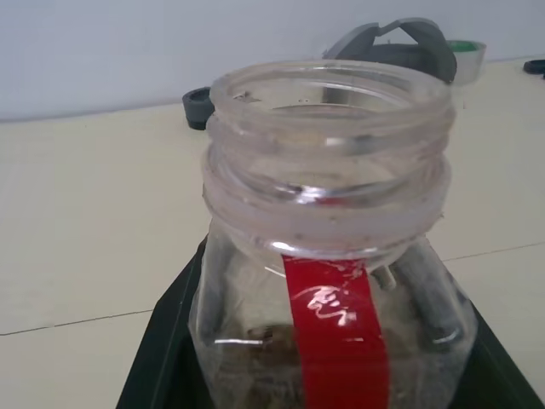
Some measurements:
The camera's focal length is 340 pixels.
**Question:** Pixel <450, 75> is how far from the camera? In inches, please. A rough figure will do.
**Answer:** 17 in

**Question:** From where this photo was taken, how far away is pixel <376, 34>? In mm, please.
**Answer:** 411 mm

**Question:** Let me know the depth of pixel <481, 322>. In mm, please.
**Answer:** 72 mm

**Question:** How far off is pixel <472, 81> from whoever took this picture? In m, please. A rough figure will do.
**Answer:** 0.48 m

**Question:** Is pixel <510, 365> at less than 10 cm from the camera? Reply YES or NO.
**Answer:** YES

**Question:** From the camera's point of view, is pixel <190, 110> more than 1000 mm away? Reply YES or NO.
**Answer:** NO

